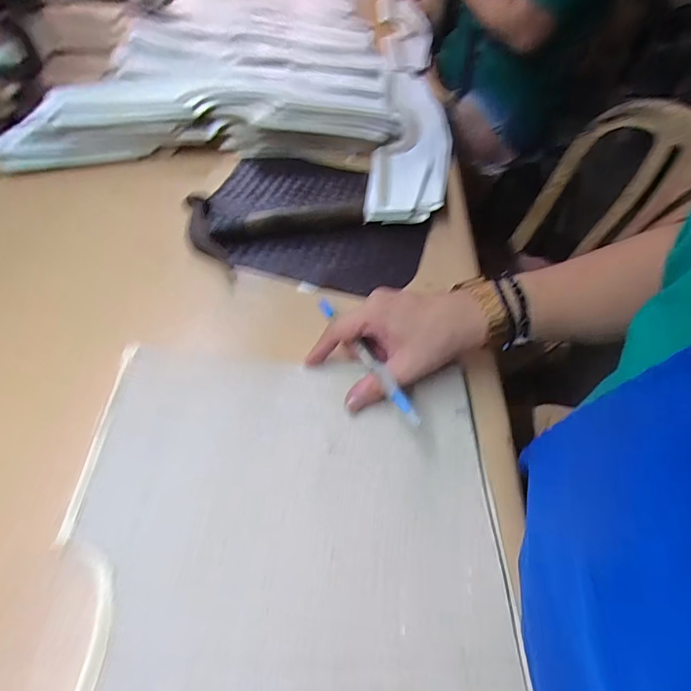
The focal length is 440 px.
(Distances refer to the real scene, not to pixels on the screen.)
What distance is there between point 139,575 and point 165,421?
11.0cm

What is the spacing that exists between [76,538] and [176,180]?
0.435m

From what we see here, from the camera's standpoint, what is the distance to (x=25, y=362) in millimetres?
405

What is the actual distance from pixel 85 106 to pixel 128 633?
0.581 m

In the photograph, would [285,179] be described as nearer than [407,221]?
No

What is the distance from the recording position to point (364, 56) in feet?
2.700

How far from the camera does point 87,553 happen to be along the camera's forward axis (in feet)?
0.913

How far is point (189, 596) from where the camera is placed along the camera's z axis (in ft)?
0.882

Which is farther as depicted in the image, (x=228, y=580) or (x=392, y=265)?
(x=392, y=265)

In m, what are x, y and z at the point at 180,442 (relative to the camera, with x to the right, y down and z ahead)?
(-0.126, 0.074, 0.333)

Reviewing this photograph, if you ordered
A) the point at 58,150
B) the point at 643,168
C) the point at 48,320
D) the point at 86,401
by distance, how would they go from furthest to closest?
the point at 643,168, the point at 58,150, the point at 48,320, the point at 86,401

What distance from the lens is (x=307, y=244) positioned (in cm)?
48.9

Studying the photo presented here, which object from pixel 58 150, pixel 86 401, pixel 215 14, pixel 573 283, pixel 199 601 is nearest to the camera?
pixel 199 601

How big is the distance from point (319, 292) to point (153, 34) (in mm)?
647

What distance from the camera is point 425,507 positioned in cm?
30.9

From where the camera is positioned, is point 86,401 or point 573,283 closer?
point 573,283

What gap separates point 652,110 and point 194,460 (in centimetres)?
94.7

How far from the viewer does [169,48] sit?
2.486 ft

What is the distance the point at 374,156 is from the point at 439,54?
67.3cm

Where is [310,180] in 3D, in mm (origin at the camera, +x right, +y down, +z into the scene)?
(-46, -217, 575)

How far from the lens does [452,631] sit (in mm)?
264

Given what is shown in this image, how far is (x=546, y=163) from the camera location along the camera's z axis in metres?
1.060

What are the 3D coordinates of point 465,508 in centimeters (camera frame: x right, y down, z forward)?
(8.4, 11.4, 30.7)
